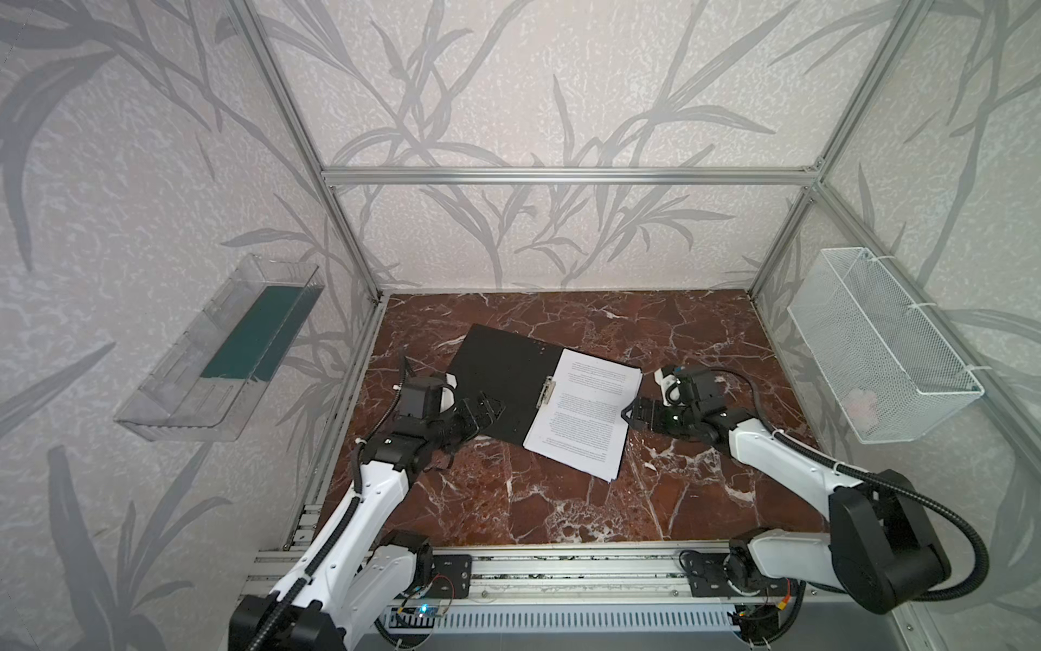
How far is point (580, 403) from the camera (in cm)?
98.4
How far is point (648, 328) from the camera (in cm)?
115.2
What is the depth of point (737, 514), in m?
0.829
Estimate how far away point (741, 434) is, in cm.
60.3
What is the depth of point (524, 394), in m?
1.008
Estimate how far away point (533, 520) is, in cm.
82.3
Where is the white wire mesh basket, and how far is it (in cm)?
(870, 367), 81.4 cm
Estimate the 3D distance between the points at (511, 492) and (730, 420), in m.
0.479
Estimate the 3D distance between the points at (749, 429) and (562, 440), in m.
0.429
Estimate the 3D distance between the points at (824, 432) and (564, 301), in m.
0.757
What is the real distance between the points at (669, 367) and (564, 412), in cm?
28.0
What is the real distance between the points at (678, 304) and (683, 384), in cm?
54.1
